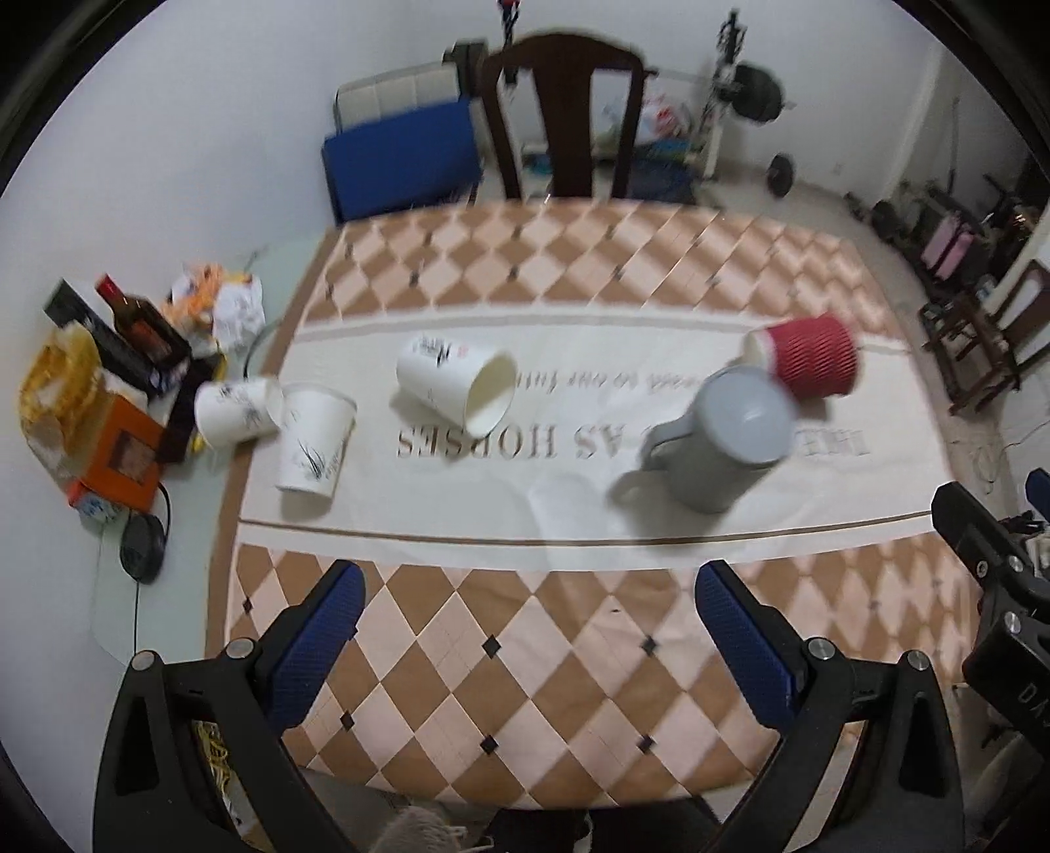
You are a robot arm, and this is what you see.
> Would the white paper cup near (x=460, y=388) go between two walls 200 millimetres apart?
Yes.
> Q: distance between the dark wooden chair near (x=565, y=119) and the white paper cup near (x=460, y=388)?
873 millimetres.
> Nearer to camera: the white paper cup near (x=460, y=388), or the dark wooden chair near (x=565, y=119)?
The white paper cup.
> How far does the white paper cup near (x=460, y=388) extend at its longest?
106 millimetres.
